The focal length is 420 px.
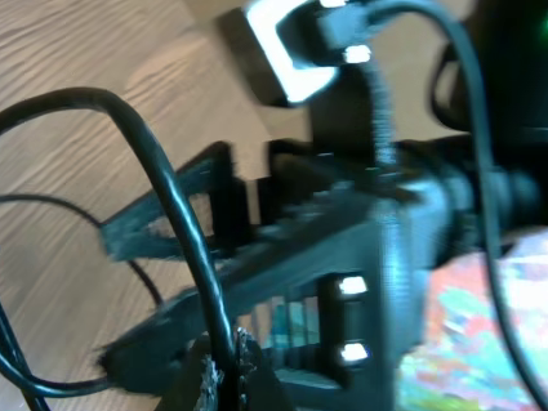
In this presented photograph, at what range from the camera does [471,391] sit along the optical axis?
50.33 inches

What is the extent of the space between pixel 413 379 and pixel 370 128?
1.360 m

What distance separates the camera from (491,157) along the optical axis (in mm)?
187

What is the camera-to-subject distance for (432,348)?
3.947ft

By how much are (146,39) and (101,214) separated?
29.2cm

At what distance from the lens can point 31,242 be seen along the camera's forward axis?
15.45 inches

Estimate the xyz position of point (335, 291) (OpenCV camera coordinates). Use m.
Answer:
(0.016, 0.023, 0.111)

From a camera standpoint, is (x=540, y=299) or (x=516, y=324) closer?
(x=540, y=299)

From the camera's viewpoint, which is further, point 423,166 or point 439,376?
point 439,376

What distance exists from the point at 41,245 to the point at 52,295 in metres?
0.052

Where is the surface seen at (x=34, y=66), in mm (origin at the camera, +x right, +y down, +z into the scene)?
(-266, -155, 440)

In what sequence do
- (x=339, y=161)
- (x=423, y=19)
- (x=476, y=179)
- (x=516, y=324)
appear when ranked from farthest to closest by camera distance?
(x=516, y=324), (x=423, y=19), (x=476, y=179), (x=339, y=161)

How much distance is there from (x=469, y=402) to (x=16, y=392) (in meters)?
1.339

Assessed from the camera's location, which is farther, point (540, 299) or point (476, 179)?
point (540, 299)

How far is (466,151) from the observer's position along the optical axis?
18.9 centimetres

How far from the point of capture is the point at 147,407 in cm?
46.0

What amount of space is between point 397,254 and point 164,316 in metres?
0.061

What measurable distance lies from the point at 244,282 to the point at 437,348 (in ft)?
4.069

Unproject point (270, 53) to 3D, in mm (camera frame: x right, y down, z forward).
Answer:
(-2, -50, 139)

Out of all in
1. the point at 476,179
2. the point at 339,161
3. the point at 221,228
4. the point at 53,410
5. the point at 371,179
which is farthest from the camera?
the point at 53,410

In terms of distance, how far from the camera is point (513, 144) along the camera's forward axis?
7.12 inches

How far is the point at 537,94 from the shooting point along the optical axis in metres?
0.165

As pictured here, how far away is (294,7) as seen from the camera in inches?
5.31
